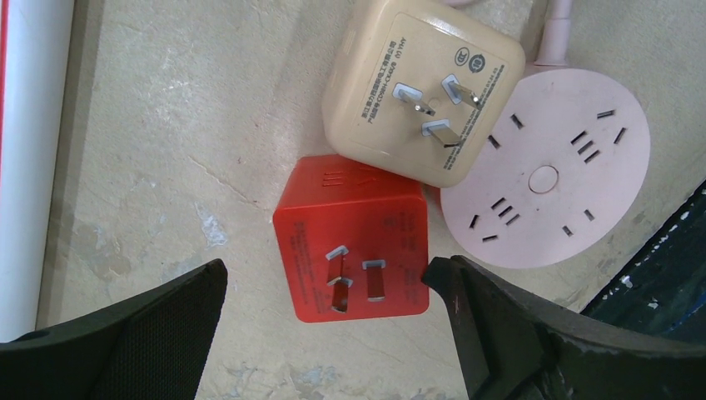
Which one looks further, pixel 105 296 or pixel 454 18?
pixel 105 296

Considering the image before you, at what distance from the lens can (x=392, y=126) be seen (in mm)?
122

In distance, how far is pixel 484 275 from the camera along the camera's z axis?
0.119 meters

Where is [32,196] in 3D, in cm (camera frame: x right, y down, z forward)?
(-15.5, -0.3, 16.8)

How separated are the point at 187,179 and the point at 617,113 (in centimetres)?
21.0

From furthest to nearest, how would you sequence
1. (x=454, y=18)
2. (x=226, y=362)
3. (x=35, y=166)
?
(x=226, y=362), (x=35, y=166), (x=454, y=18)

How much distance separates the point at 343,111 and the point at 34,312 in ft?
0.736

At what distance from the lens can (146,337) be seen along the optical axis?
0.089 metres

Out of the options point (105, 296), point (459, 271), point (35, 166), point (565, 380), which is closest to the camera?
point (565, 380)

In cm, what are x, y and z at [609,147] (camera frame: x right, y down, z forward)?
(11.6, -2.6, 16.3)

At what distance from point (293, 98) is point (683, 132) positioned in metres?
0.210

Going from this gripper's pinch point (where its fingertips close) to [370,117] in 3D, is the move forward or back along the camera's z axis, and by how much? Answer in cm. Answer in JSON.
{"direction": "back", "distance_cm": 2.8}

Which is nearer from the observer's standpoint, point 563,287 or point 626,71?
point 626,71

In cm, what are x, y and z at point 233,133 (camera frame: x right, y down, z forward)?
(-6.3, -3.5, 18.0)

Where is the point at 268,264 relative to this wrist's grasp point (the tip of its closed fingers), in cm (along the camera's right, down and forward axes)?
(-4.7, 1.3, 6.8)

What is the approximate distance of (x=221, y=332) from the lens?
0.783 ft

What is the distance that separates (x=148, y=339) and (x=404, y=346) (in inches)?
7.73

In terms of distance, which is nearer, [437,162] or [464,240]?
[437,162]

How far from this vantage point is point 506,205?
0.566ft

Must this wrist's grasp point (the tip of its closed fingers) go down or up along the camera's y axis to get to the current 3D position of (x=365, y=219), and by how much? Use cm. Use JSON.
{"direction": "up", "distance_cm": 1.8}

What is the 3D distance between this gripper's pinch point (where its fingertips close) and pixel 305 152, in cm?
6.6

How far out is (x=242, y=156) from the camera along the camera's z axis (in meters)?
0.185

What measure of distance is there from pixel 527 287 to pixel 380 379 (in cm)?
12.7

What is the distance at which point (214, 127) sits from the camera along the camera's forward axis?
17.8cm

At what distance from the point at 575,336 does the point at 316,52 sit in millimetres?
149

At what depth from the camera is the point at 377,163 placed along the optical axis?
0.128 meters

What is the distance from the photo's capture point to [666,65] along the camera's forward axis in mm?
176
